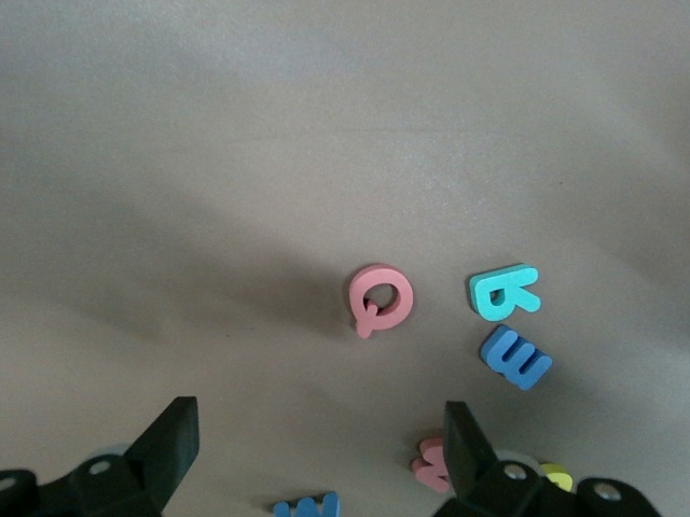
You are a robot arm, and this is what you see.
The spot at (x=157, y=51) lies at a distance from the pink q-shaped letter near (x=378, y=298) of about 151mm.
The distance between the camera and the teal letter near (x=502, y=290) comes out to 217mm.
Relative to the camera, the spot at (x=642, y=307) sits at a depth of 237mm.
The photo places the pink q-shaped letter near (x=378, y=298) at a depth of 218mm.
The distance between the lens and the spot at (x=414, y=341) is 227mm.
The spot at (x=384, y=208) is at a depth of 205mm.
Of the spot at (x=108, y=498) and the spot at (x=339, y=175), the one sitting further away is the spot at (x=339, y=175).
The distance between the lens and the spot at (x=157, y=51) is 176mm.
